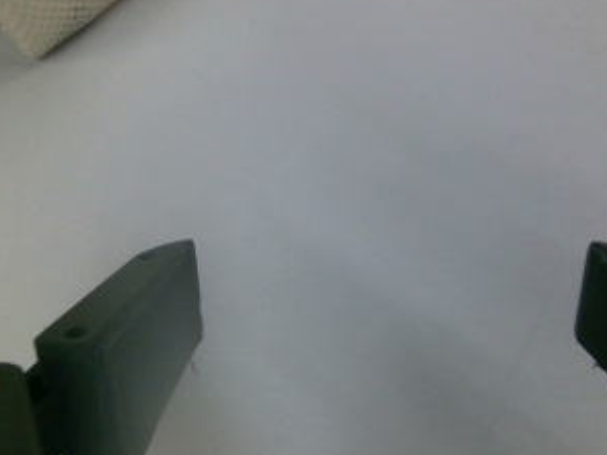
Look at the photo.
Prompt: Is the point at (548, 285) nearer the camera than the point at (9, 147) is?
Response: Yep

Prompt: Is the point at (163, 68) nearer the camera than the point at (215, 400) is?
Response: Nope

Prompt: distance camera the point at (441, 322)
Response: Looks like 0.16 m.

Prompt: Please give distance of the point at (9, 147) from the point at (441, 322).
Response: I'd say 0.20 m.

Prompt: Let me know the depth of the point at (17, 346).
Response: I'd say 0.17 m.

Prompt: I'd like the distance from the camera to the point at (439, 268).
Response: 0.17 m or so.

